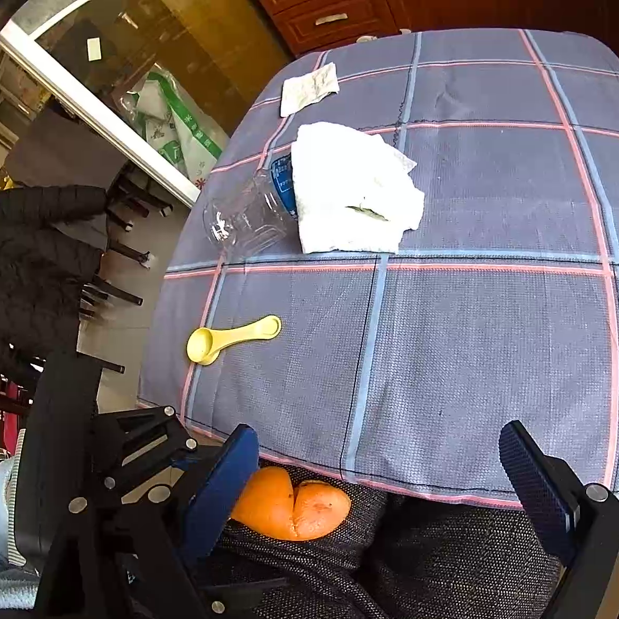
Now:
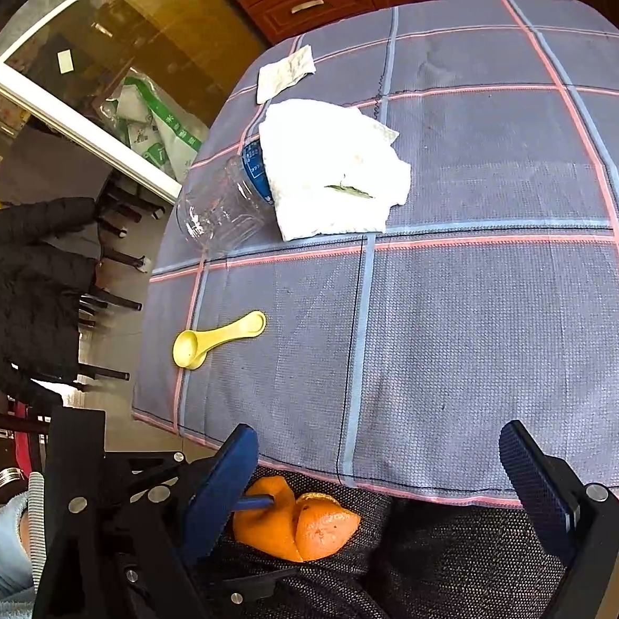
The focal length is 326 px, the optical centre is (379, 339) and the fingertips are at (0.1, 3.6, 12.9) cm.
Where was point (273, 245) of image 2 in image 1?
[292, 256]
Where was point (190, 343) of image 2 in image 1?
[204, 340]
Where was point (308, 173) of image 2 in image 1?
[332, 193]
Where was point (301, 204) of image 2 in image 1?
[323, 220]
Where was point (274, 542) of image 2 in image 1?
[274, 525]
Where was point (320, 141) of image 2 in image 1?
[345, 165]
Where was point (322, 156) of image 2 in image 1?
[346, 178]
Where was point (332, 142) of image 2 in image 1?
[356, 167]
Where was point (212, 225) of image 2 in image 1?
[235, 231]
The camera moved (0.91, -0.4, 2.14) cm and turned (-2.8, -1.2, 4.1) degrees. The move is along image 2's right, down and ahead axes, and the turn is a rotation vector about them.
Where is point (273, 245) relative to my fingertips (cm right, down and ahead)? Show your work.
Same point in image 1: (292, 256)
Lens distortion: too large to triangulate
Depth by eye ≈ 23.9 cm
Right of the camera ≈ -8.3 cm
Down from the camera ≈ -7.4 cm
Offset = (right, down, depth) - fingertips = (-8.3, -7.4, 23.9) - (0.1, 3.6, 12.9) = (-8.4, -11.0, 11.0) cm
Between the fingers? no
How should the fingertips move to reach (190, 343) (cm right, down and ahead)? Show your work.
Same point in image 1: (204, 340)
Lens distortion: too large to triangulate
Depth by eye ≈ 23.4 cm
Right of the camera ≈ -15.5 cm
Down from the camera ≈ 0.3 cm
Offset = (right, down, depth) - fingertips = (-15.5, 0.3, 23.4) - (0.1, 3.6, 12.9) = (-15.6, -3.3, 10.5) cm
Between the fingers? no
